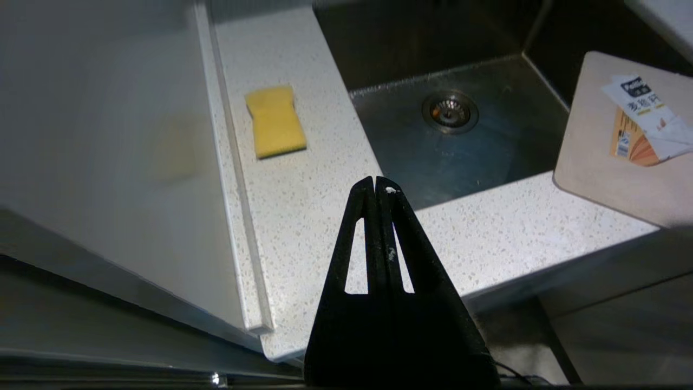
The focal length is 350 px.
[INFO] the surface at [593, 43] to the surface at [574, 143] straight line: 35.2 cm
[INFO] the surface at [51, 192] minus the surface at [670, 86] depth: -35.6 cm
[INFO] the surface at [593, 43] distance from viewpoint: 62.7 cm
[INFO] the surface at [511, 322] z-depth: 118.6 cm
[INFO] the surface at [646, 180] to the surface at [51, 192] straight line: 51.6 cm
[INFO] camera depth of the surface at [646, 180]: 39.2 cm
